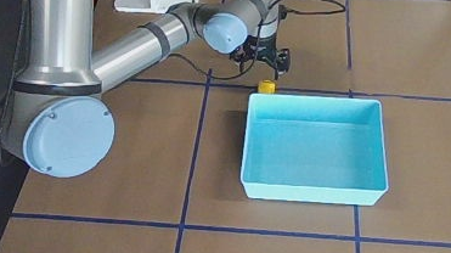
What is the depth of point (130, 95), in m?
1.234
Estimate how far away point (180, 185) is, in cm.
108.3
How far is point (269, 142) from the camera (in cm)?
114.2
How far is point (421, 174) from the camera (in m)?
1.099
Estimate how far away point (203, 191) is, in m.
1.074
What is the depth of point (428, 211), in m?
1.046
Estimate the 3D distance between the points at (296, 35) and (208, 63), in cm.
27.9
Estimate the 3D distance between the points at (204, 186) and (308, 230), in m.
0.266
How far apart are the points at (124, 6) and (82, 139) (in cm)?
90.6
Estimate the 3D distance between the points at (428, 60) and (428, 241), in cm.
53.9
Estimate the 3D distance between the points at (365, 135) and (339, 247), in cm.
29.9
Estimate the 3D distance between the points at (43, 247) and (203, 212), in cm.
36.0
